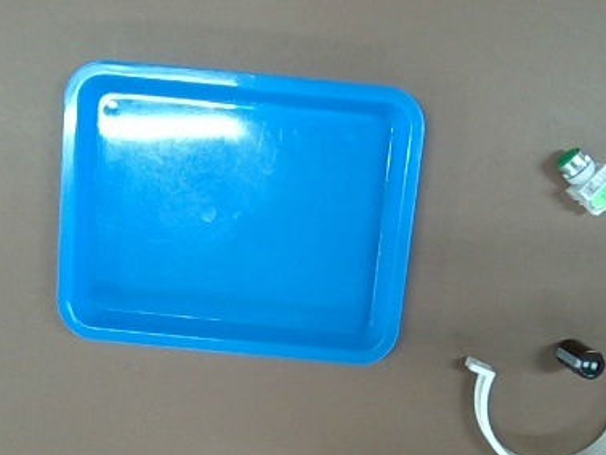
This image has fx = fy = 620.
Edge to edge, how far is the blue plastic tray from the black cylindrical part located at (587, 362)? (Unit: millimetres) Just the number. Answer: 163
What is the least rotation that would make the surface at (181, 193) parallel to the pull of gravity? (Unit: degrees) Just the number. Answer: 90
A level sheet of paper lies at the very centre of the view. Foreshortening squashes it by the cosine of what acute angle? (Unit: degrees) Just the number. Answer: 6
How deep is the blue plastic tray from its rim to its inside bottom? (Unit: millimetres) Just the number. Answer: 27
